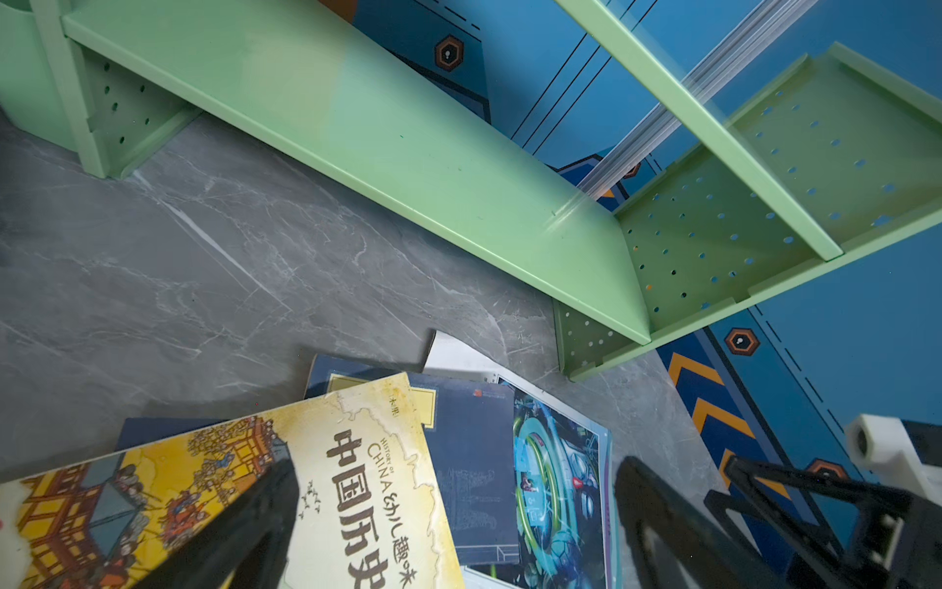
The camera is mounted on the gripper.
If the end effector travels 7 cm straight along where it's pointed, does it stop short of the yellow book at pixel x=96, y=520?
No
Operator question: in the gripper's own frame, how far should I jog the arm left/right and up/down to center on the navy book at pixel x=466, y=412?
To center the navy book at pixel x=466, y=412 on the tool axis, the gripper moves 0.4 in to the right and 5.5 in down.
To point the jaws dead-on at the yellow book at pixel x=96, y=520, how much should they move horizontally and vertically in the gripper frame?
Move the gripper 7.3 in to the left and 3.5 in down.
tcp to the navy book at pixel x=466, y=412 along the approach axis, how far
That'd be 6.3 in.
